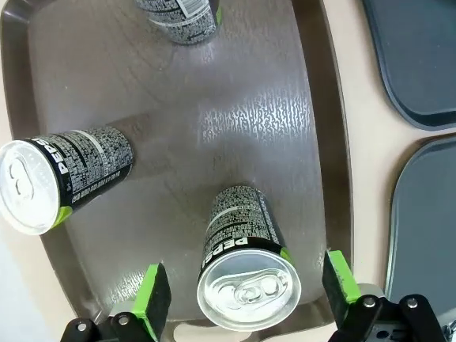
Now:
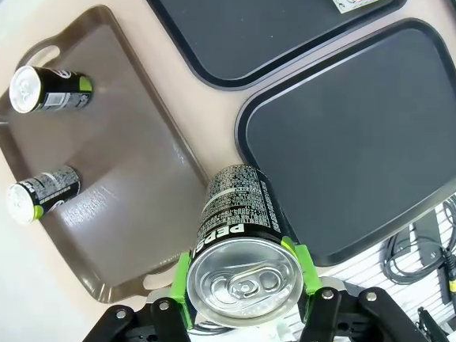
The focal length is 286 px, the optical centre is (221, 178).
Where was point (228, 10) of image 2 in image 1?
[430, 27]
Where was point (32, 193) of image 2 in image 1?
[62, 176]
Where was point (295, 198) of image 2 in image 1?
[406, 270]
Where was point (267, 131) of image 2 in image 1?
[420, 187]
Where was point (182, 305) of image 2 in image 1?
on the gripper
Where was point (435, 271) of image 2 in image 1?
out of view
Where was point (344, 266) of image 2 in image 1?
hidden
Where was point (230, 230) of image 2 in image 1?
moved
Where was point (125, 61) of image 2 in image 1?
[287, 10]
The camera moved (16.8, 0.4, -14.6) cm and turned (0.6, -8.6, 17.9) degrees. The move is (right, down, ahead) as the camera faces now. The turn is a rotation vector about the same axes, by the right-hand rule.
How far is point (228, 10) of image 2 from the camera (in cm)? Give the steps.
In image 1: (430, 27)
Lens distortion: too large to triangulate
Depth ≈ 31.8 cm
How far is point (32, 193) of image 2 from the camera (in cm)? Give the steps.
In image 1: (62, 176)
Lens distortion: too large to triangulate
Depth ≈ 28.8 cm
